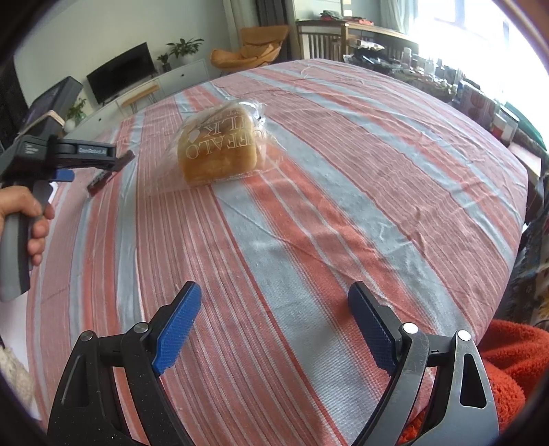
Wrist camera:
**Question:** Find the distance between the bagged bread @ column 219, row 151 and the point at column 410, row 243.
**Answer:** approximately 16.2 centimeters

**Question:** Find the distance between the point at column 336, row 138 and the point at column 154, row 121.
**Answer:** approximately 34.9 centimeters

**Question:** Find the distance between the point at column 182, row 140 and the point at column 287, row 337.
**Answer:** approximately 16.9 centimeters

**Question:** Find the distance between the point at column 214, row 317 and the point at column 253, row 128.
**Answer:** approximately 14.8 centimeters

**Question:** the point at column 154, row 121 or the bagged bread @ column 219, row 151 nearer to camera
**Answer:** the bagged bread @ column 219, row 151

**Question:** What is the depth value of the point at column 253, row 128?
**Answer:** approximately 16.6 centimeters

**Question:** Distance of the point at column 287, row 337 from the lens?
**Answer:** approximately 10.4 centimeters

